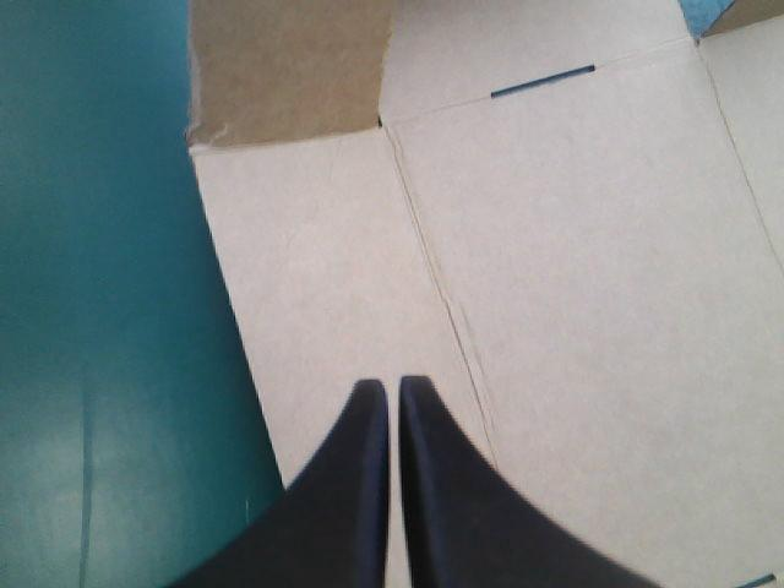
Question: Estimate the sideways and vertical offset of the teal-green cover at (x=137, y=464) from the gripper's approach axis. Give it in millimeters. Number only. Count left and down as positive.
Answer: (113, 112)

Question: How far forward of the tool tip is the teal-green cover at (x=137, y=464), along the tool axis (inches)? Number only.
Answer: 5.0

